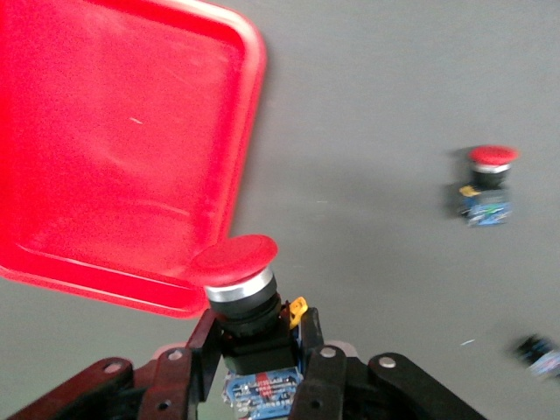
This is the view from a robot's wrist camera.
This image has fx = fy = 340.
<question>Distance of point 199,310 relative to the red button at 241,289?</question>
<answer>29.8 cm.</answer>
<question>Distance of point 270,109 relative to point 412,389?</question>
<answer>28.6 cm.</answer>
<question>Distance of point 311,142 relative to point 480,138?</question>
<answer>16.9 cm.</answer>
<question>Distance of point 426,211 relative to point 475,201?</question>
<answer>4.8 cm.</answer>
<question>From the camera, how far is the red button at 241,289?</question>
<answer>13.0 cm.</answer>
